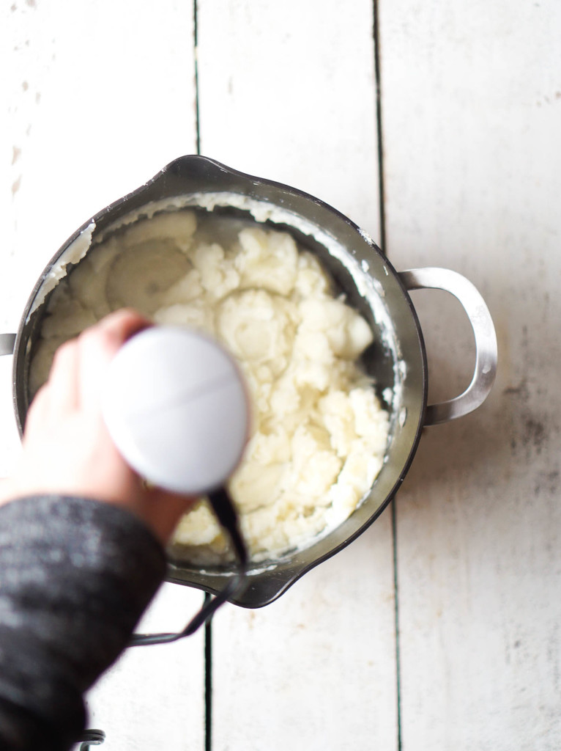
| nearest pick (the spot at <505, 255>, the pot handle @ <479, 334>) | The pot handle @ <479, 334>. |
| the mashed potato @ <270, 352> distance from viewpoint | 51.2 cm. |
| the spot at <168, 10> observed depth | 54.3 cm. |
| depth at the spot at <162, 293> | 51.1 cm. |
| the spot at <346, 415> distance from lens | 50.9 cm. |
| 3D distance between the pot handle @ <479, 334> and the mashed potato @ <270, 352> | 11.2 cm. |
